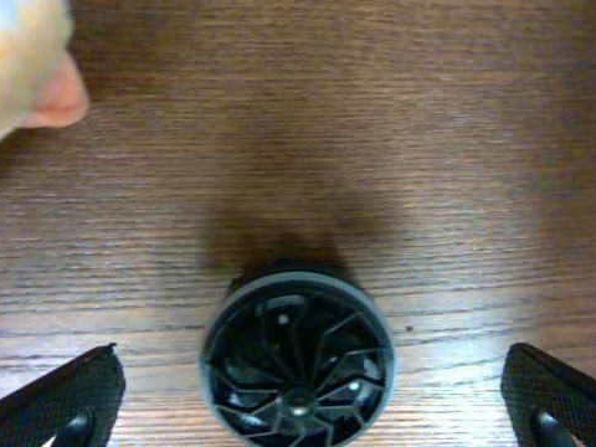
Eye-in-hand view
depth check: the point at 40,26 vs the point at 31,304, which is farther
the point at 31,304
What is the Euclidean distance between the point at 337,51 and the point at 40,26, in inches?
2.8 in
Depth of the point at 338,270 from the viewer, in inches?
4.9 in
i need the depth for the point at 308,211
(in inches)
4.8 in
